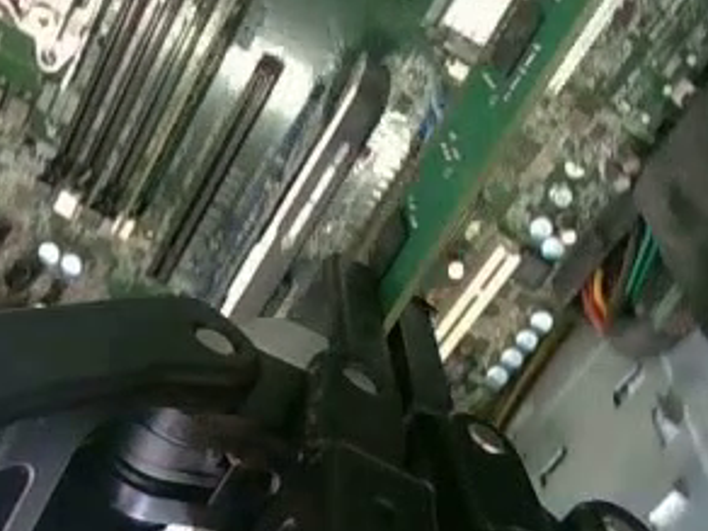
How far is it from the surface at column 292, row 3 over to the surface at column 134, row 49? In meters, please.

The distance is about 0.055 meters.

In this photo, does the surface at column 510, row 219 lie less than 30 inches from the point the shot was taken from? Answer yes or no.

yes

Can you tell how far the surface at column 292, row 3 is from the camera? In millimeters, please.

I'd say 320 millimeters.

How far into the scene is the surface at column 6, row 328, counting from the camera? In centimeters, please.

Roughly 9.8 centimeters.

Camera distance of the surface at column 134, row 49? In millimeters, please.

About 327 millimeters.

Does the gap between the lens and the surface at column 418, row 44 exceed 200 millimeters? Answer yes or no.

yes

